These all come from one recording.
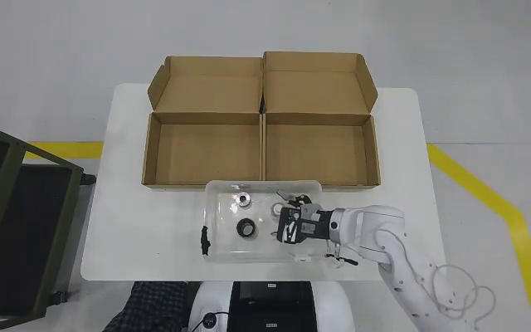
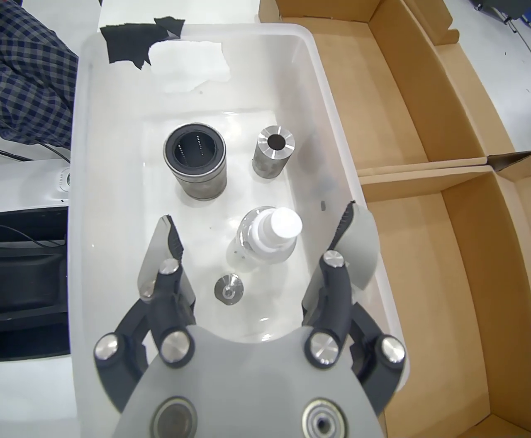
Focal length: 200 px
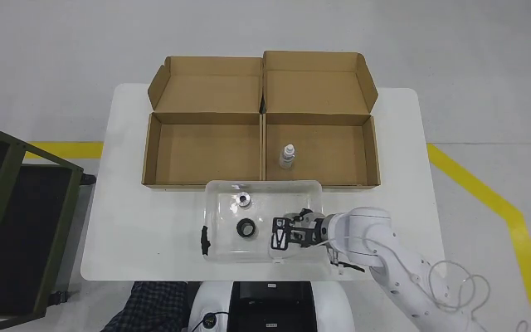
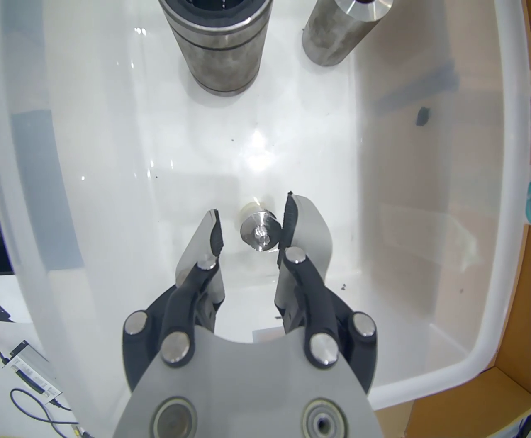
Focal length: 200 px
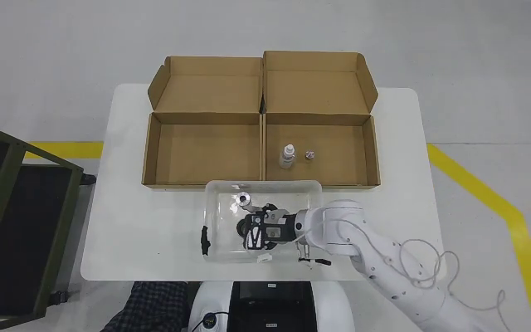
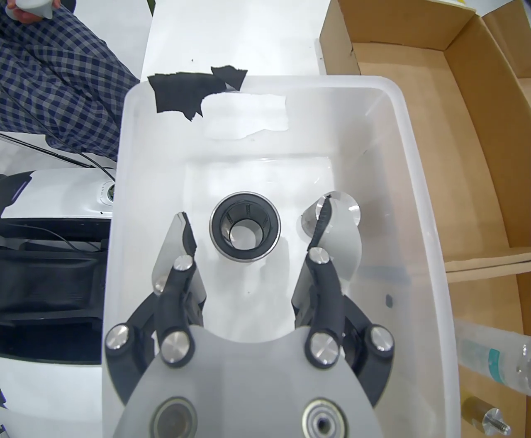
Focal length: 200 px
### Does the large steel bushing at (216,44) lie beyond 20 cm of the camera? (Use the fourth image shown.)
No.

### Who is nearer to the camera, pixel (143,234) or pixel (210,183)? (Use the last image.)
Pixel (143,234) is the nearer one.

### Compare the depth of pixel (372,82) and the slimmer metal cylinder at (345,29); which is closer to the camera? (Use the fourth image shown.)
The slimmer metal cylinder at (345,29) is nearer the lens.

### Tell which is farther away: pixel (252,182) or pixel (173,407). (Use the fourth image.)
Pixel (252,182) is further.

